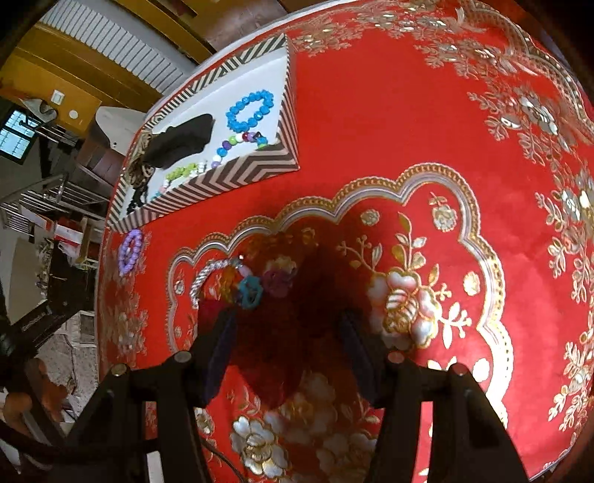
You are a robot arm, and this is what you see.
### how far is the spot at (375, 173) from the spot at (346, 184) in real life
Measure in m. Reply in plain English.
Just about 0.022 m.

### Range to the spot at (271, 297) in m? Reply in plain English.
0.148 m.

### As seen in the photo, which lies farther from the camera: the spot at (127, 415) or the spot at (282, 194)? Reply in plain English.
The spot at (282, 194) lies farther out.

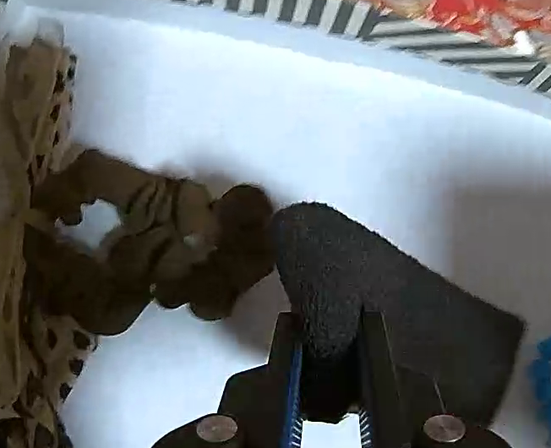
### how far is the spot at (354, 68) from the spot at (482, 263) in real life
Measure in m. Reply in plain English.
Just about 0.094 m.

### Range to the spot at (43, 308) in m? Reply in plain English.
0.143 m.

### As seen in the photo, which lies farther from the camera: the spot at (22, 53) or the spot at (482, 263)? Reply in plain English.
The spot at (482, 263) lies farther out.

